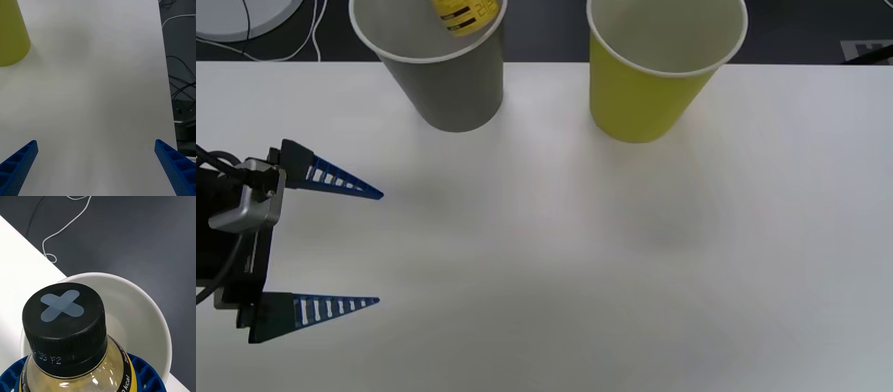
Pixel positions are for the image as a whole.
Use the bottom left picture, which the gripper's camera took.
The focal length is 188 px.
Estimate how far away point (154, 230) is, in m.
1.333
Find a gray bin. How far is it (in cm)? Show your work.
Pixel: (153, 309)
Opposite edges: (86, 272), (171, 358)
Apparent span = sqrt((171 - 86)^2 + (358 - 272)^2) = 121 px
Physical span ≈ 16.4 cm
Depth = focal length * physical span / apparent span = 188 * 16.4 / 121 = 25.5 cm
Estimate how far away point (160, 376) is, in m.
0.243
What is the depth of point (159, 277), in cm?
124.7
